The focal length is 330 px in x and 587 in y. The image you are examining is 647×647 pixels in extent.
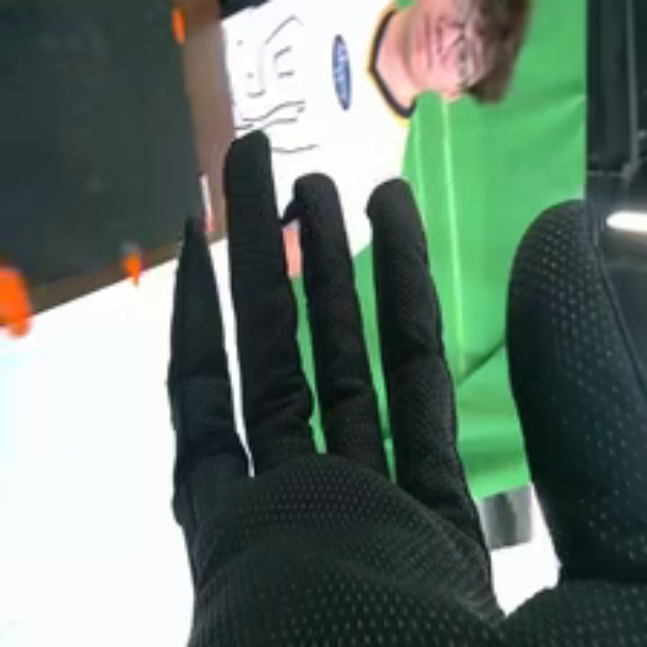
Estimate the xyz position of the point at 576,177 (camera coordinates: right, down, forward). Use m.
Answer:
(1.044, -0.338, 1.352)

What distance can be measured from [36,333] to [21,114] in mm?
62

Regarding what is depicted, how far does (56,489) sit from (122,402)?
0.163 feet

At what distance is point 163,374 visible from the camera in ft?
0.817

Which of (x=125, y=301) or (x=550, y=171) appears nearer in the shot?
(x=125, y=301)

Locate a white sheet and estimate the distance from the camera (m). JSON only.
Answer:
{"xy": [88, 478], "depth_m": 0.179}

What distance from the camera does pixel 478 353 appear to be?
4.907 ft

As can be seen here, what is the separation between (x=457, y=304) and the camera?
58.08 inches

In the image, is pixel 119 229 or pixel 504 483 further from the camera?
pixel 504 483

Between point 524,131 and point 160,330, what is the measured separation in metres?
1.507

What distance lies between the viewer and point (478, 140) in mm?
1362

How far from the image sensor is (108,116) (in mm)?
218

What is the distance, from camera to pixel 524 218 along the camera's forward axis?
1.391m

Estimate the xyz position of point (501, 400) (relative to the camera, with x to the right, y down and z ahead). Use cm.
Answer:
(81.3, 20.7, 151.2)

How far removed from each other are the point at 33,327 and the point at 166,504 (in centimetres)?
11.1

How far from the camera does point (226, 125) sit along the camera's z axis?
1.443 ft

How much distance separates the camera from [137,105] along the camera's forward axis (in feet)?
0.816

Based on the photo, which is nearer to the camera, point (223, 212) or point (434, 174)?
point (223, 212)

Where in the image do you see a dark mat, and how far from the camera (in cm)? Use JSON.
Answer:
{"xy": [88, 131], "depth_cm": 20.0}
